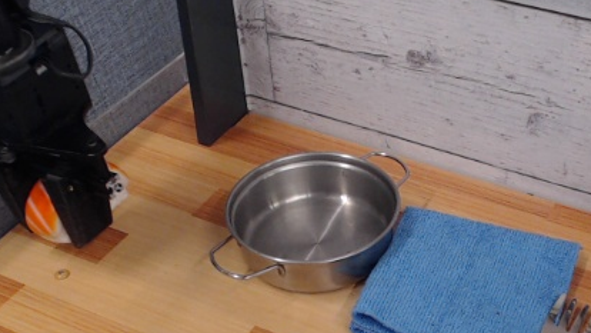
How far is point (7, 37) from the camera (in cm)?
40.2
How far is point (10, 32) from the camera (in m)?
0.40
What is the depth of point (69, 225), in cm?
46.0
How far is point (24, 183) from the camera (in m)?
0.48
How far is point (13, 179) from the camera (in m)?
0.47
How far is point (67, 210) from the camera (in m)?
0.45
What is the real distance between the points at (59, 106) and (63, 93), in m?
0.007
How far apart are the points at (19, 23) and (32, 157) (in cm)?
6.9
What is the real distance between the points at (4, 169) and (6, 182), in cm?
0.8
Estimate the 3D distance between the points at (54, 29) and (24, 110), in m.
0.04
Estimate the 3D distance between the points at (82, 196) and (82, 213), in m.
0.01
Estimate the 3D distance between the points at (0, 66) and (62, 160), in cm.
5.5
